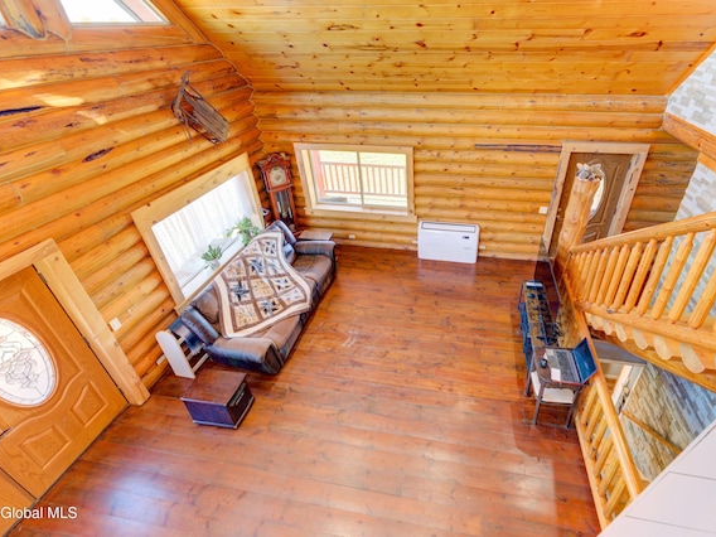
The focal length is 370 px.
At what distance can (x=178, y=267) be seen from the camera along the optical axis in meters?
4.79

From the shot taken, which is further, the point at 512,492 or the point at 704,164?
the point at 704,164

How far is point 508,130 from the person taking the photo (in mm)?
5064

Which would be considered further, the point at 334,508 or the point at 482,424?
the point at 482,424

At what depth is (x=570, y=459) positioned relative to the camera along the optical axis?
3.24 m

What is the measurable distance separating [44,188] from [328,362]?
3189mm

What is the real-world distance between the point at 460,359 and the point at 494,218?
258 cm

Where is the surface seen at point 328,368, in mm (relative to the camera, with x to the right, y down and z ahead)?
(-350, 1179, 4337)

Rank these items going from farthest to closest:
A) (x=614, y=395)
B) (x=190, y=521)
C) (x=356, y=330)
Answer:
(x=614, y=395) > (x=356, y=330) > (x=190, y=521)

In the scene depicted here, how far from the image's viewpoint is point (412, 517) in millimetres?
2959

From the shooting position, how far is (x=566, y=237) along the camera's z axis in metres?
4.39

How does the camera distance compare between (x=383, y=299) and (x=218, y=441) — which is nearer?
(x=218, y=441)

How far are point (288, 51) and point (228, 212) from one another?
7.91 ft

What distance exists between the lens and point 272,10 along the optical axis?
3738mm

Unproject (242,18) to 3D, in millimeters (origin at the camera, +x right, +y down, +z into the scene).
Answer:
(-1239, -2686, 3941)

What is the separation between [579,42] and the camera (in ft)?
12.1

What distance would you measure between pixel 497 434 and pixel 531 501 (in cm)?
60

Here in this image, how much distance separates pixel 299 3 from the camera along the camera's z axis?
11.8 feet

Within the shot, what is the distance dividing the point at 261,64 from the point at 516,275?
4734 mm

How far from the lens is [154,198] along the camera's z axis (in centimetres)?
410

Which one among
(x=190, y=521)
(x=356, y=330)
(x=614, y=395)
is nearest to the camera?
(x=190, y=521)

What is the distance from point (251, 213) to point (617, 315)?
5.08 m

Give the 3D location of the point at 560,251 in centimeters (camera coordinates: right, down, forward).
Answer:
(252, -21, 461)
